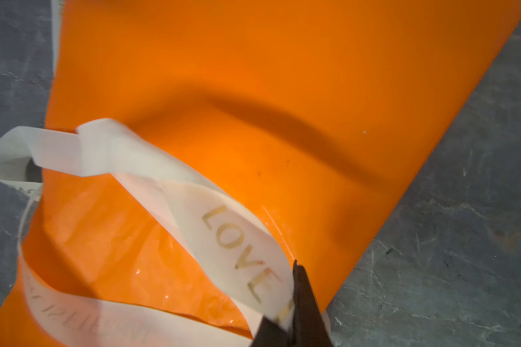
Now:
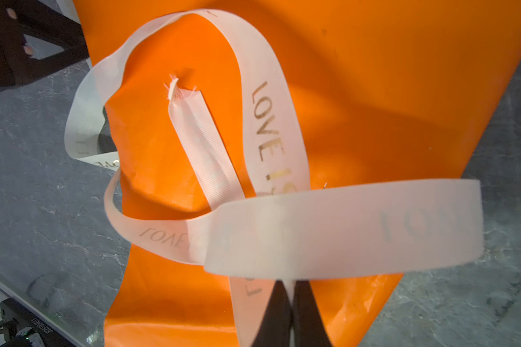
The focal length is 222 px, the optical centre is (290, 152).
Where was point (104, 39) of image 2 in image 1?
[78, 93]
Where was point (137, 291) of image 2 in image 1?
out of view
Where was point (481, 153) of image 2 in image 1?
[351, 287]
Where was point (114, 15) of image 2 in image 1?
[97, 81]
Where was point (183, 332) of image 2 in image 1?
out of view
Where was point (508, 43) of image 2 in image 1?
[363, 231]
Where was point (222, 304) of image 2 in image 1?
out of view
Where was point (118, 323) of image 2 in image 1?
out of view
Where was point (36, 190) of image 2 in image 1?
out of view
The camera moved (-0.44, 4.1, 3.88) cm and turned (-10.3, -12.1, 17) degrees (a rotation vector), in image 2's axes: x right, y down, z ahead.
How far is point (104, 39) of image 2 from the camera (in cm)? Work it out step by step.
Match in image 1: (78, 93)
Lens distortion: small, but non-square pixels can throw off triangulation
Depth by eye ≈ 14.7 cm
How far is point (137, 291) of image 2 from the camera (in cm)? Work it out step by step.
Match in image 1: out of view, so can't triangulate
Depth by eye ≈ 15.3 cm
